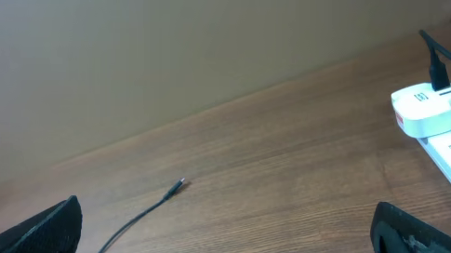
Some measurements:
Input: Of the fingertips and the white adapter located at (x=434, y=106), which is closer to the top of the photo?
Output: The white adapter located at (x=434, y=106).
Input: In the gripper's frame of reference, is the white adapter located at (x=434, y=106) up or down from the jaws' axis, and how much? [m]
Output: Down: 0.049 meters.
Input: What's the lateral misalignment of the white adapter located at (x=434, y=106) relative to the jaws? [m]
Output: Right: 0.197 meters.
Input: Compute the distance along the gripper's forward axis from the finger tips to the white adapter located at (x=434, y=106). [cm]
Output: ~18.9 centimeters.
